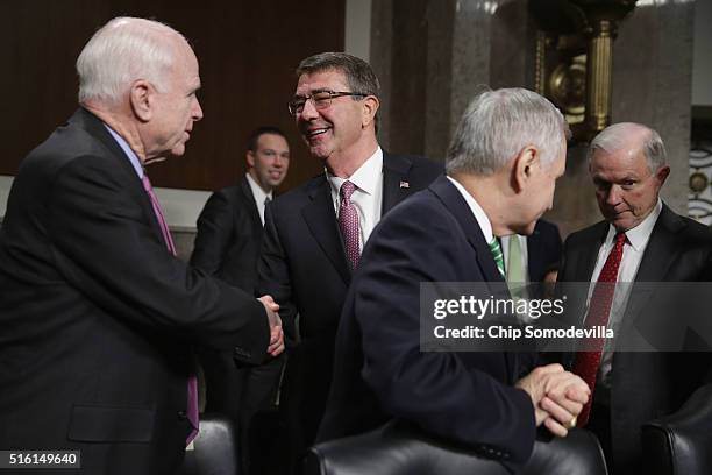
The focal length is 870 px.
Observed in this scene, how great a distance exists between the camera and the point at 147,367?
1.88 m

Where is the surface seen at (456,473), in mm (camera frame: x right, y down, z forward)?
(175, 410, 1515)

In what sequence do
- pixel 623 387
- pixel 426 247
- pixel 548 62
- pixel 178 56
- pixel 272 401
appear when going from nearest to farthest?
pixel 426 247 → pixel 178 56 → pixel 623 387 → pixel 272 401 → pixel 548 62

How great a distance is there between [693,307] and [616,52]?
311 cm

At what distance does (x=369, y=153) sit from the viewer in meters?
2.65

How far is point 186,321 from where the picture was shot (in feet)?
5.99

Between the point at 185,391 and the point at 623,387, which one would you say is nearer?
the point at 185,391

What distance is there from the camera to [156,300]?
5.90 feet

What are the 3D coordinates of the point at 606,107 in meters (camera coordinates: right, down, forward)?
(1.49, -0.77, 5.18)

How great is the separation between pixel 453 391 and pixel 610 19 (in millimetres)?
4128

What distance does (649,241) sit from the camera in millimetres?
2688

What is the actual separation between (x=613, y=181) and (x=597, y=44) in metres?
2.64

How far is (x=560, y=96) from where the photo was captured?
5516 millimetres

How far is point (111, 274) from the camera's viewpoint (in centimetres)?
178

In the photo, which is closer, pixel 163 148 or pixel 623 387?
pixel 163 148

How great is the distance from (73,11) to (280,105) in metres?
1.61

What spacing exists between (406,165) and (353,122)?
22cm

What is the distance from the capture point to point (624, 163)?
9.09 feet

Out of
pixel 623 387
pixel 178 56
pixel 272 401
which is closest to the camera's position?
pixel 178 56

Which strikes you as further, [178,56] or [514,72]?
[514,72]

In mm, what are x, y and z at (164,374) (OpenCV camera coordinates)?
(-424, 303, 1928)

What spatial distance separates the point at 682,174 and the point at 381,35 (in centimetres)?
243

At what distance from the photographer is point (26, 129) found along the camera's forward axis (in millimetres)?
5203
